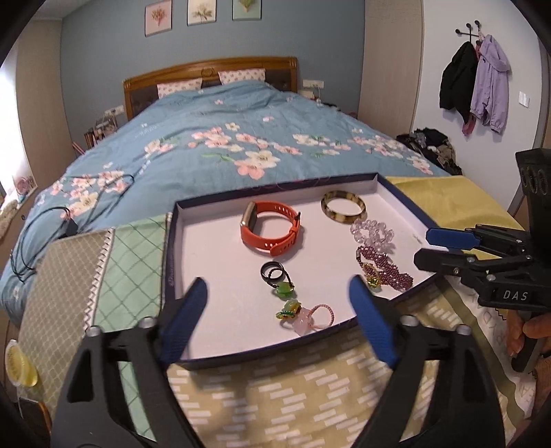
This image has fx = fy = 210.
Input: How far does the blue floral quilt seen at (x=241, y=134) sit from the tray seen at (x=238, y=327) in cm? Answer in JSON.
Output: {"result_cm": 72.0}
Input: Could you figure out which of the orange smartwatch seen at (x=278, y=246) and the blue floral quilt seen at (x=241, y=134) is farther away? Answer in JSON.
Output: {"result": "blue floral quilt"}
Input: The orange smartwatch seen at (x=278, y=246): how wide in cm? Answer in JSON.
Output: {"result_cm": 6.1}
